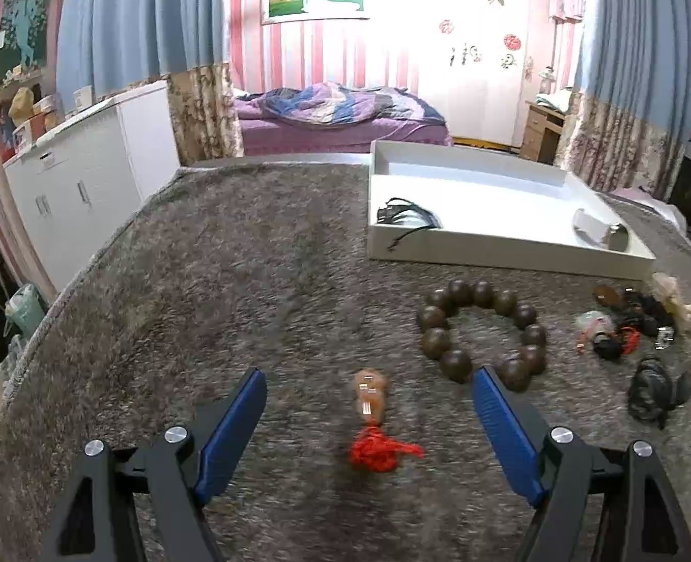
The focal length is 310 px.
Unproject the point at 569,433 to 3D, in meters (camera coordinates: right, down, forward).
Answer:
(0.060, 0.041, 0.061)

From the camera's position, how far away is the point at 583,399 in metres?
0.152

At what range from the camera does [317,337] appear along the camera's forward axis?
0.200m

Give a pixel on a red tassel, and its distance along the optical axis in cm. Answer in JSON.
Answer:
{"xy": [375, 454], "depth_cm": 13.3}

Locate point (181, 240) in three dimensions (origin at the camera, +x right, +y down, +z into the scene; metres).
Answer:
(-0.167, -0.042, 0.289)

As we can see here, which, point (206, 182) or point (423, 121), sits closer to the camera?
point (206, 182)

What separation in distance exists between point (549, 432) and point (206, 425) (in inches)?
3.69

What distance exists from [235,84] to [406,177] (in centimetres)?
416.3

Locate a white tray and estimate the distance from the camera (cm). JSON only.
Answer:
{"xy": [474, 256], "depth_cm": 25.0}

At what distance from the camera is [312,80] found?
11.091 ft

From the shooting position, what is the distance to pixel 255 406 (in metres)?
0.099

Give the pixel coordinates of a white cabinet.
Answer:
[78,190]

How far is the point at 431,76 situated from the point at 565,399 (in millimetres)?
3628

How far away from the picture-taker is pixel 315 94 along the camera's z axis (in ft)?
7.693

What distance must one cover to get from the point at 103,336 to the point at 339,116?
7.014 feet

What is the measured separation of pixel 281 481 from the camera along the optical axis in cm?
12.9

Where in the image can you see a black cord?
(406, 215)

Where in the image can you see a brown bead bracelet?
(485,332)

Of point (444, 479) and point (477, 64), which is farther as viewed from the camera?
point (477, 64)

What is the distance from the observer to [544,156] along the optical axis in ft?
7.669

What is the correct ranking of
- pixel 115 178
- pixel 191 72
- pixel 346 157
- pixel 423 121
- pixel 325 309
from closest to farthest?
pixel 325 309
pixel 346 157
pixel 115 178
pixel 191 72
pixel 423 121

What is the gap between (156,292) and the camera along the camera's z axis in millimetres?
230
